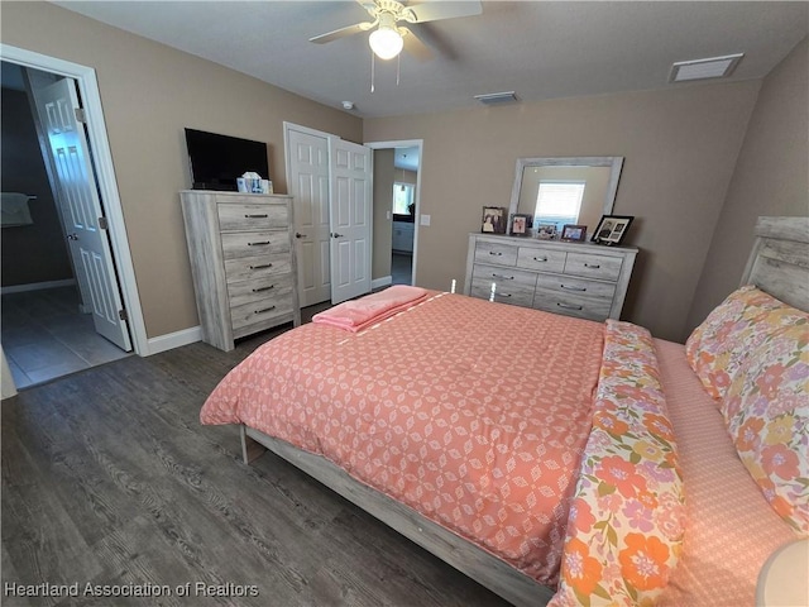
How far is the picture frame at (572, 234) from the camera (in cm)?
306.1
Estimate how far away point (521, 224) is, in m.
3.33
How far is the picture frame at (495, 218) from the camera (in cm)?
342.0
